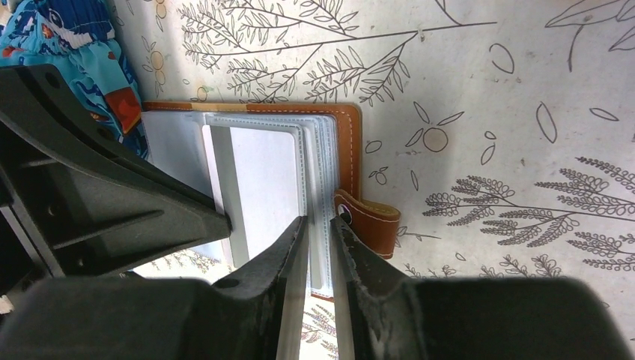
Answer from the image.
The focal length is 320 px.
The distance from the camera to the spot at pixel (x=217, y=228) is 177mm.
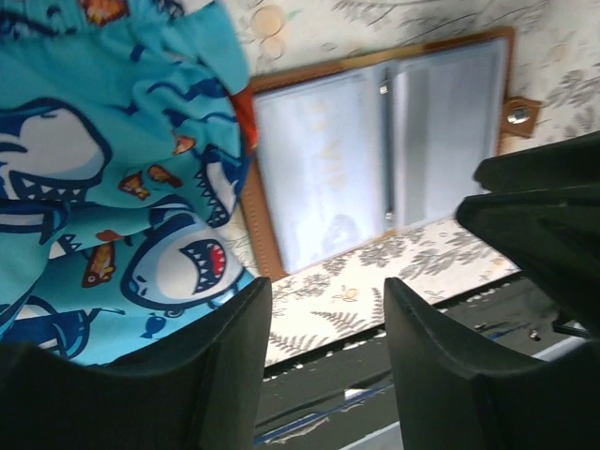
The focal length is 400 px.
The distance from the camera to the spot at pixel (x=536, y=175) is 176mm.
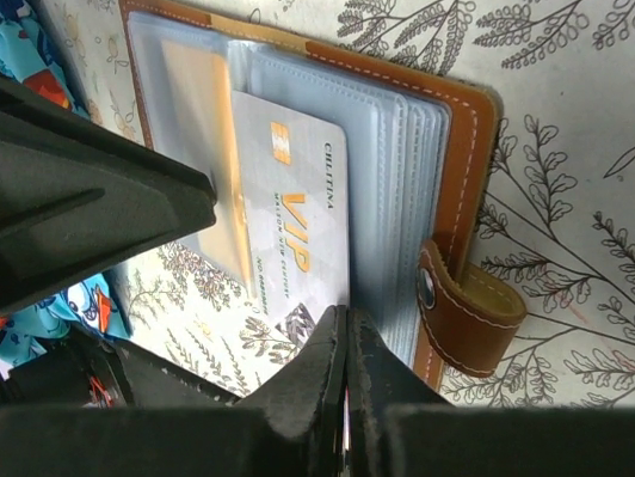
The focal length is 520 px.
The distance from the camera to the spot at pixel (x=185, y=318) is 293mm.
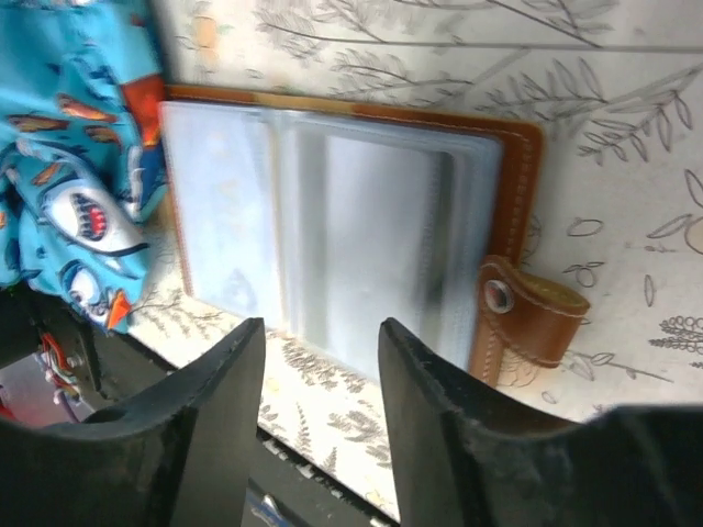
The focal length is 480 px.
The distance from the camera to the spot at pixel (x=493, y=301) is 136mm.
